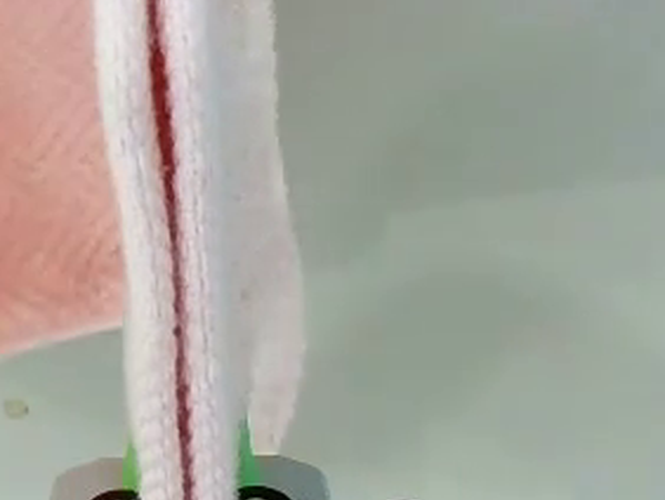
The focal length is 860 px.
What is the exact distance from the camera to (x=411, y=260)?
0.517 m

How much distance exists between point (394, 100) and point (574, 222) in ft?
0.430

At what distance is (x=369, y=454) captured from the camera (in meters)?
0.562

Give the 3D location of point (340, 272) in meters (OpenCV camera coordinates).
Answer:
(0.005, 0.014, 0.522)

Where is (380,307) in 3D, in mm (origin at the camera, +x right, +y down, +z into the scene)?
(30, 36, 528)

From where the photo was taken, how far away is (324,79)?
1.589 ft

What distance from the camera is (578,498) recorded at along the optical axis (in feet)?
1.857

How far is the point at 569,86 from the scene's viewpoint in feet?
1.567

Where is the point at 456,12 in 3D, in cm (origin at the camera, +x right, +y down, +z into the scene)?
(7.2, -13.2, 46.8)

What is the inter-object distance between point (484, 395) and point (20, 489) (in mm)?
343

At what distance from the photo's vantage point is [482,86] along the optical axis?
0.481 m

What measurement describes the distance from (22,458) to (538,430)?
363 mm

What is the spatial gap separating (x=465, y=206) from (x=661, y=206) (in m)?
0.122

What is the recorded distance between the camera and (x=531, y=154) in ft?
1.613

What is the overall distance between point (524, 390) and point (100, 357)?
0.912 ft

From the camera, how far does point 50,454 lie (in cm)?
58.1

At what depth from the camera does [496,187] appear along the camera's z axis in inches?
19.66

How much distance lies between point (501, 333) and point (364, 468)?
130 millimetres
